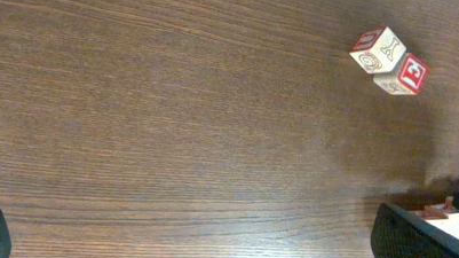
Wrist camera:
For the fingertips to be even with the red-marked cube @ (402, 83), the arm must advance 245 millimetres.
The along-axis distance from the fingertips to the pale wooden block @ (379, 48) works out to 250 millimetres.
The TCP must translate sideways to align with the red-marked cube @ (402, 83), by 195 millimetres to the right.
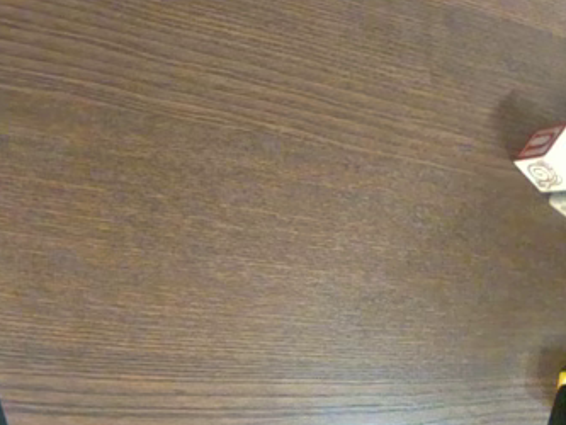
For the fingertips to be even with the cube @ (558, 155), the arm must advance 251 millimetres.
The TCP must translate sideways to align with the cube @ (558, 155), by 170 millimetres to the right.
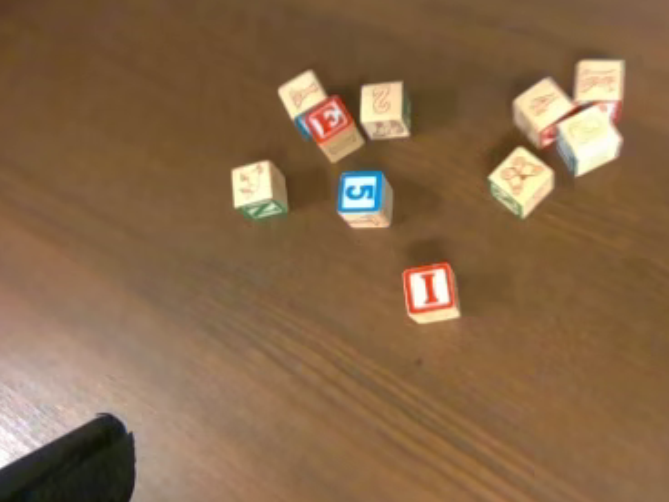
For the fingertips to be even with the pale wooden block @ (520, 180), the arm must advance 289 millimetres.
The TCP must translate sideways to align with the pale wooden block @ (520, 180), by 67 millimetres to the right.
